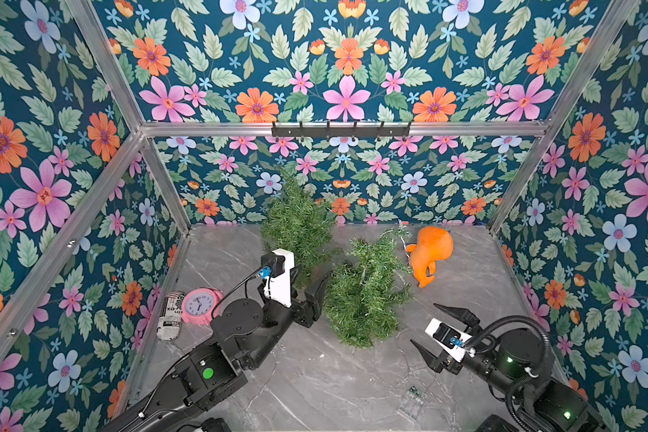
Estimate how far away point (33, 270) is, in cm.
61.6
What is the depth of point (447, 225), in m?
1.246
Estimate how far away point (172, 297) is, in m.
0.996
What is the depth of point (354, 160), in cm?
105.2
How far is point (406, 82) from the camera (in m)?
0.864
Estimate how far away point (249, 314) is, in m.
0.449
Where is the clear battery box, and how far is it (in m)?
(171, 313), 0.962 m
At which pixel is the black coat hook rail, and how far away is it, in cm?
(301, 132), 93.7 cm
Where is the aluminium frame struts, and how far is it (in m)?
(20, 306), 0.566 m
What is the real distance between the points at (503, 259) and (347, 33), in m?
0.916
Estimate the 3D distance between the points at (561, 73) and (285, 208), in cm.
80.7
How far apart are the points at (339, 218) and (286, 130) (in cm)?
41.4
